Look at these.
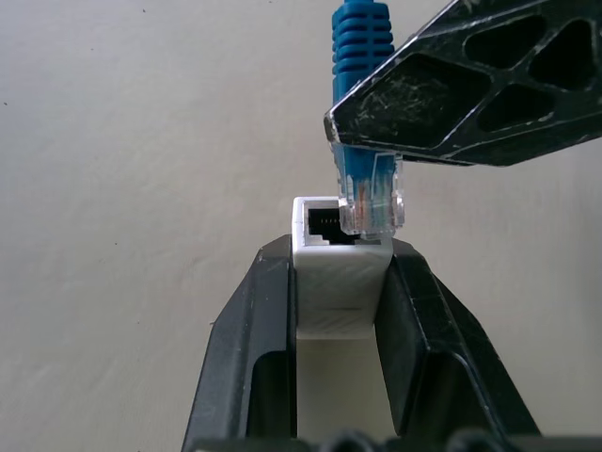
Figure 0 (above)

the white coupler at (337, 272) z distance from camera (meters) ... 0.08
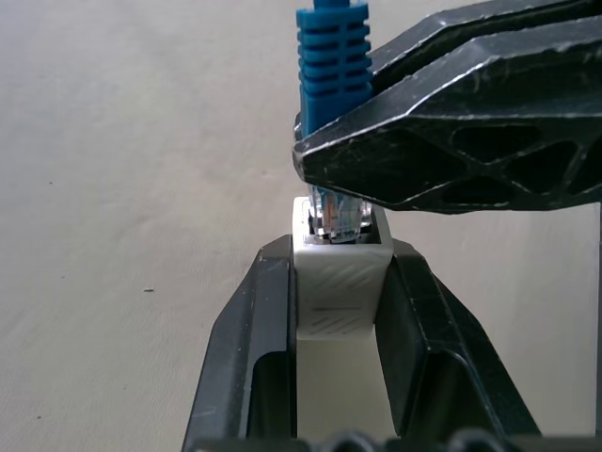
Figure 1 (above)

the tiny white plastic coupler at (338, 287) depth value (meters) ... 0.08
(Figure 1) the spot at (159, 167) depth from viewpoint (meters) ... 0.11
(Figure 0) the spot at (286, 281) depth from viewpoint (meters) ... 0.07
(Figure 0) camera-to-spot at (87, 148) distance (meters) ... 0.12
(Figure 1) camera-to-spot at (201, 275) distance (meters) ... 0.10
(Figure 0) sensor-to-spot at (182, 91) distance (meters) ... 0.13
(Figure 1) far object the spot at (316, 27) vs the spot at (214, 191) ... spot at (214, 191)
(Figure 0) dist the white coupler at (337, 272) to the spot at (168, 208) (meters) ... 0.06
